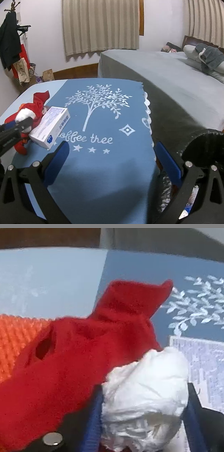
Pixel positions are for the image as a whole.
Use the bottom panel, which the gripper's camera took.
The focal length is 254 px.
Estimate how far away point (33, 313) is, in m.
0.26
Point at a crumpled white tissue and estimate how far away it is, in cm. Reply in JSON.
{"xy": [145, 406], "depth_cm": 9.7}
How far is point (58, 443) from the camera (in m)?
0.07
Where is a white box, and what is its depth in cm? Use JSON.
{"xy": [219, 375], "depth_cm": 17.0}
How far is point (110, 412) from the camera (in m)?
0.10
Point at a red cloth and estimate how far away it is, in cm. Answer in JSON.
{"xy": [77, 375], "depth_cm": 11.2}
